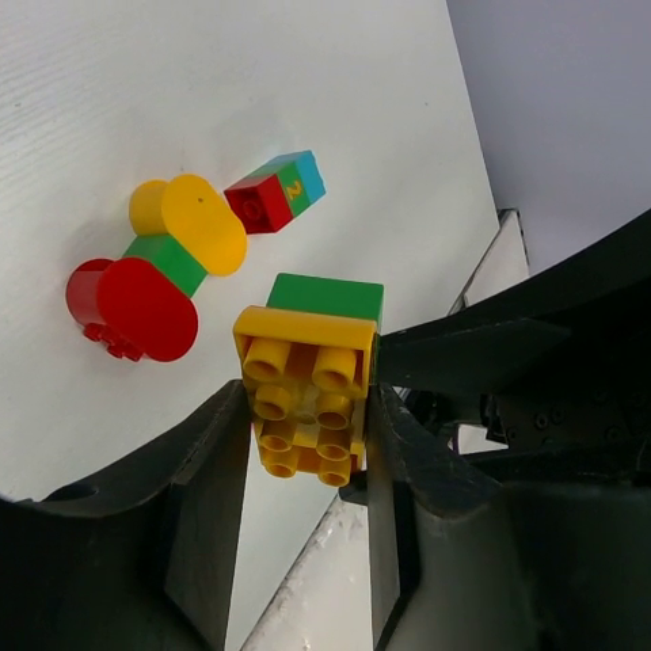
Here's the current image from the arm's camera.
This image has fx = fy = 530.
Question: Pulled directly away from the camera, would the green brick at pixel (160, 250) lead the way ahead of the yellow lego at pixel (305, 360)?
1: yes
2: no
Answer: 1

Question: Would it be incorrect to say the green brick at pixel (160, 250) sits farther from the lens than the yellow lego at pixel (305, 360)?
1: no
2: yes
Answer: 1

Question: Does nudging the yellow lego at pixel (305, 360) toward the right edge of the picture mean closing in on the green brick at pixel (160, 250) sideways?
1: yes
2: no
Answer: 2

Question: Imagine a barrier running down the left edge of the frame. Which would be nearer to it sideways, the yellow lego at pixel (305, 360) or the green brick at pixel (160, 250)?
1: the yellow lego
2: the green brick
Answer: 2

